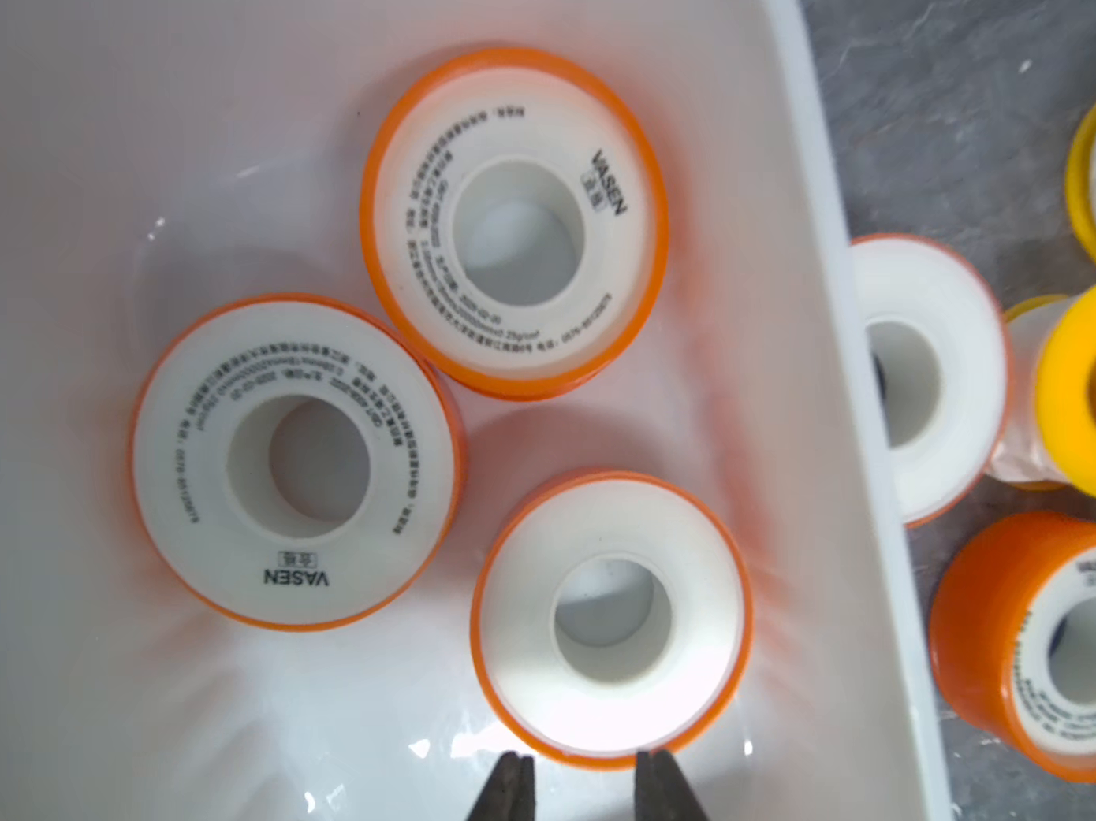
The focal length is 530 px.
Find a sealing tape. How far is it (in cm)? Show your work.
Pixel: (296, 571)
Opposite edges: (183, 580), (402, 345)
Size in pixels = √((402 - 183)² + (580 - 345)²) = 321 px
Actual size ≈ 6.8 cm
Distance = focal length · actual size / size in pixels = 530 · 6.8 / 321 = 11.2 cm
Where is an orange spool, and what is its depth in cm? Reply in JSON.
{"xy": [1073, 617], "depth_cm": 16.6}
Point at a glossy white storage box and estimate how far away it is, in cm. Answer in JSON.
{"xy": [95, 164], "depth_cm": 11.2}
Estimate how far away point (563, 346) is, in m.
0.126
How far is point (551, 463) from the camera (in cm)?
15.1
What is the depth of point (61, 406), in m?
0.112
